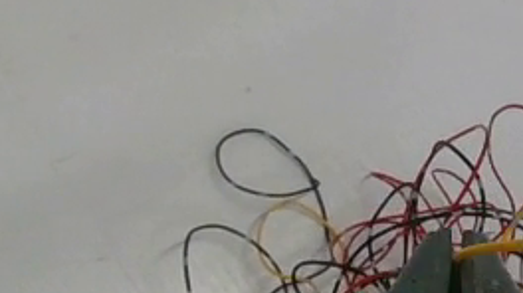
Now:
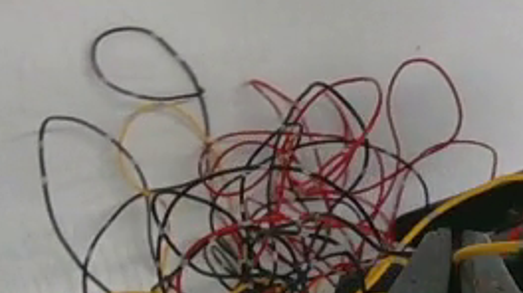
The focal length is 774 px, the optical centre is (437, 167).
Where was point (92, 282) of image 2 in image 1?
out of view
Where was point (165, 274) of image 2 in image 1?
out of view
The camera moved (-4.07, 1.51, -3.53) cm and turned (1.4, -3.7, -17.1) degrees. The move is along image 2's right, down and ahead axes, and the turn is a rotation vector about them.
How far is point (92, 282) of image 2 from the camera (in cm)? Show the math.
Same point in image 1: out of view, so can't triangulate
Estimated depth ≈ 30.5 cm
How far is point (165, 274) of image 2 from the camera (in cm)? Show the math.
Same point in image 1: out of view, so can't triangulate
Estimated depth ≈ 31.8 cm
